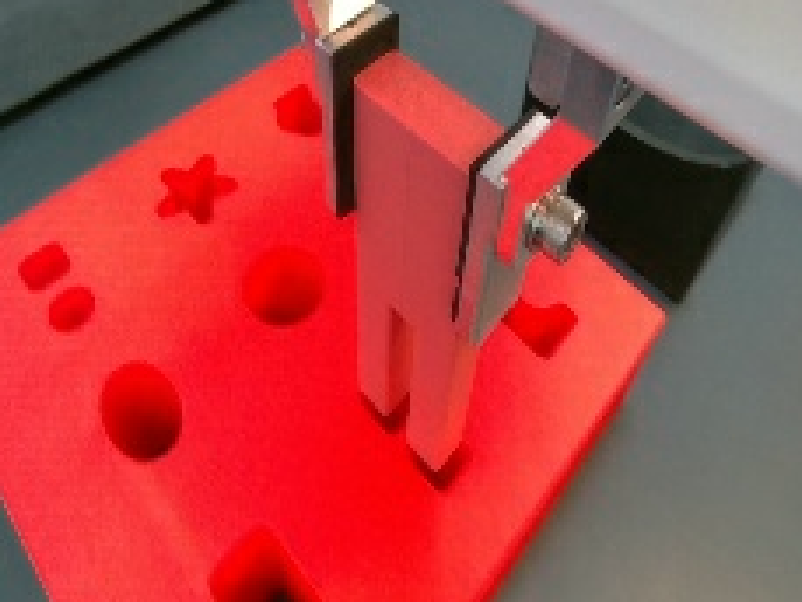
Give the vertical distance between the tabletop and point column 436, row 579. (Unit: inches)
1.9
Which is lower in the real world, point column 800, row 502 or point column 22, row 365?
point column 800, row 502
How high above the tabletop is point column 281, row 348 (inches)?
1.9
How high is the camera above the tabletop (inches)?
8.7
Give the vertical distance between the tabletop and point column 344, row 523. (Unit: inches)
1.9
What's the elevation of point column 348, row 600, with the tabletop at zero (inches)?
1.9
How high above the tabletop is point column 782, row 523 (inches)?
0.0
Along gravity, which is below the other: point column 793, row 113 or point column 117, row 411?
point column 117, row 411
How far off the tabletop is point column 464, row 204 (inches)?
5.6
